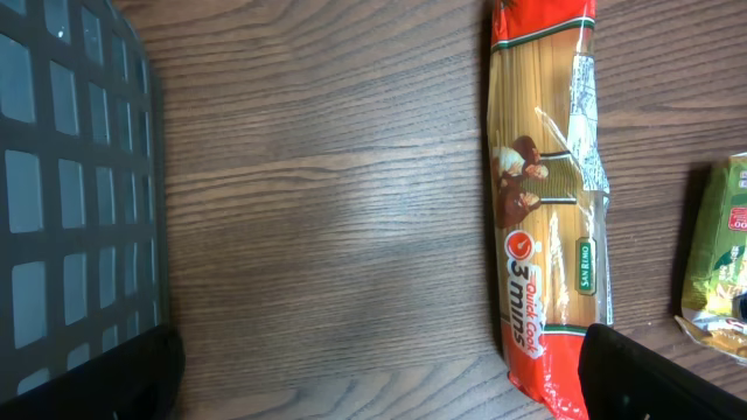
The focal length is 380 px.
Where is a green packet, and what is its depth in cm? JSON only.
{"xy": [712, 321], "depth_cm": 26.3}
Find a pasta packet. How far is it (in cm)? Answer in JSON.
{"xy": [551, 186], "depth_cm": 22.4}
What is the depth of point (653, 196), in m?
0.281
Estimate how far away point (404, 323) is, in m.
0.271
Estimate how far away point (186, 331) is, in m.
0.262
